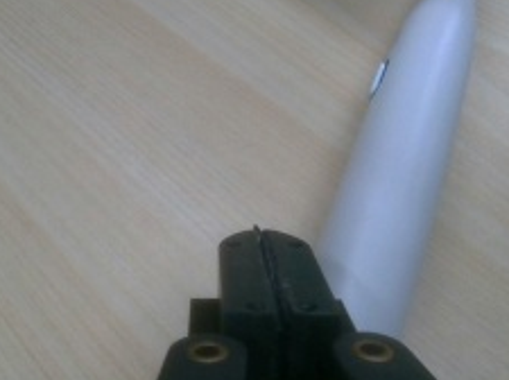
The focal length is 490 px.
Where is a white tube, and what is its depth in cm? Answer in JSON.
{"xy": [376, 234], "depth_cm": 11.1}
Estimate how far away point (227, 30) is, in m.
0.178
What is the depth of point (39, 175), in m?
0.155
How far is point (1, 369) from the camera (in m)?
0.129
